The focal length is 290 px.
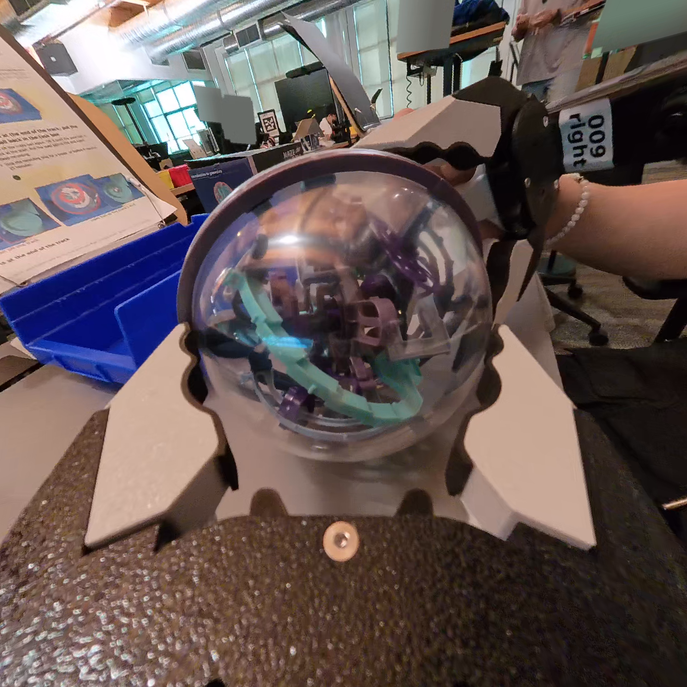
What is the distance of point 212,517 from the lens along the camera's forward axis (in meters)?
0.071

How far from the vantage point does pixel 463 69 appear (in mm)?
4380

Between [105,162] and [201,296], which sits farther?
[105,162]

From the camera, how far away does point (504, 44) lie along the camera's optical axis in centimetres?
317.3

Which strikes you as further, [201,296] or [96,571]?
[201,296]

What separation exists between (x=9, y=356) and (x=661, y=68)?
0.724 m

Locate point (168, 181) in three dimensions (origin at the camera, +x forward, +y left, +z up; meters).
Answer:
(1.841, 1.117, 1.037)

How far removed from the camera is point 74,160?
40.2 cm

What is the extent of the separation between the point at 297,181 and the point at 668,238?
0.381 m

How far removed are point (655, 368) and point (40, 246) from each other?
683 mm

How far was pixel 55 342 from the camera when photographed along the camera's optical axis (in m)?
0.309

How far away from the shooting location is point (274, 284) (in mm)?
113

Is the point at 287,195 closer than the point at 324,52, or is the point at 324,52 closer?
the point at 287,195

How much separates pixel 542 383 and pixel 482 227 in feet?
0.515

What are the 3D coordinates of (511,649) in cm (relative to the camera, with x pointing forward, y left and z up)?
(3.9, -2.3, -4.2)

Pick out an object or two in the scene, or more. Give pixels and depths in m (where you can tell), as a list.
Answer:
- blue bin (93, 320): 0.367 m
- desk (44, 405): 0.311 m
- propped instruction sheet (55, 178): 0.381 m
- clear maze ball (336, 308)

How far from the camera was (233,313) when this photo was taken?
0.118 m

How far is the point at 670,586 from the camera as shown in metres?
0.048
